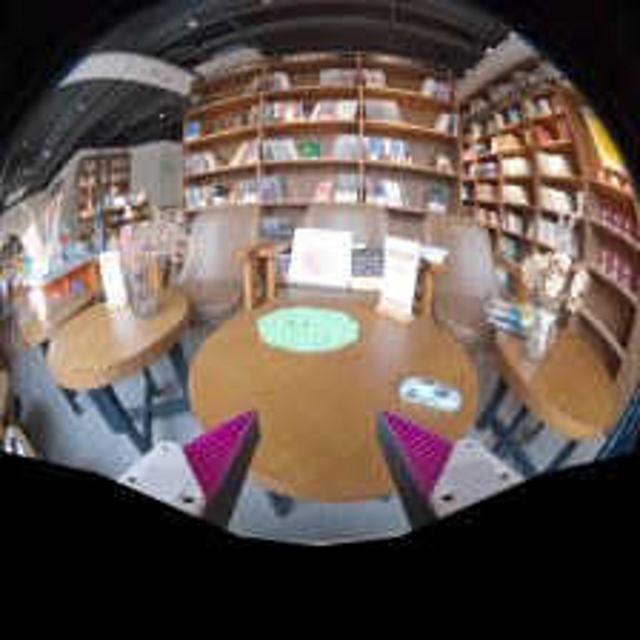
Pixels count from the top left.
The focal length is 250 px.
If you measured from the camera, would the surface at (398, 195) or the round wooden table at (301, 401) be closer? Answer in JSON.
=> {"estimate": "round wooden table at (301, 401)"}
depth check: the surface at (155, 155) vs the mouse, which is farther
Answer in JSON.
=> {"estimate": "surface at (155, 155)"}
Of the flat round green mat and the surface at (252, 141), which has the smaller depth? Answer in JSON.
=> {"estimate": "flat round green mat"}
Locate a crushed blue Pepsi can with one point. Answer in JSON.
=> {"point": null}
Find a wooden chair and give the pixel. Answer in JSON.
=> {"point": [270, 275]}
